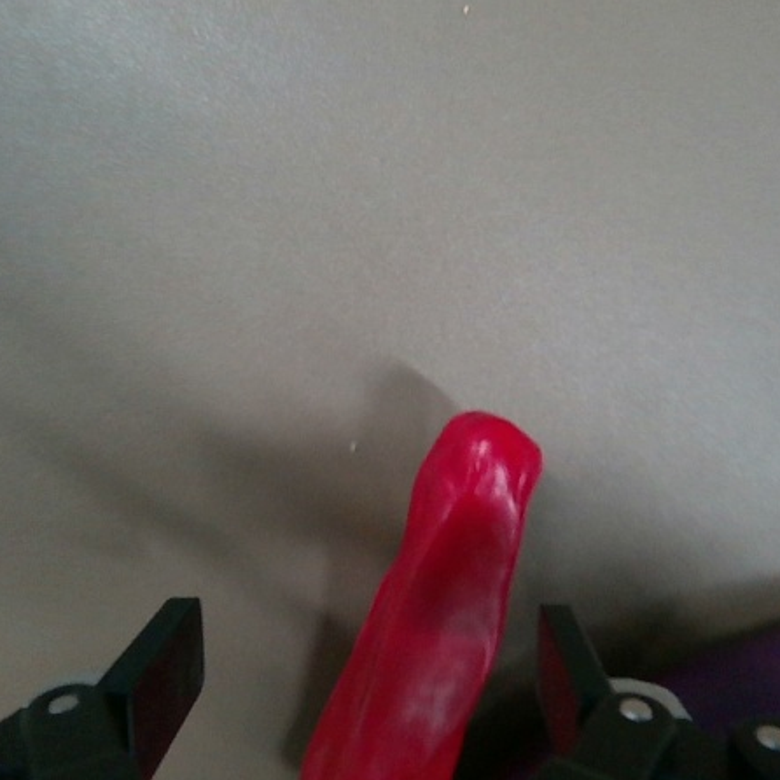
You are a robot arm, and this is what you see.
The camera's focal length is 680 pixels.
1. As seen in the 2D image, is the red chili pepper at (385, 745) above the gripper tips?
No.
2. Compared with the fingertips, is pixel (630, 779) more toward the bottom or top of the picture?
Bottom.
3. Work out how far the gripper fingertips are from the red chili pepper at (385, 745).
2.5 cm.
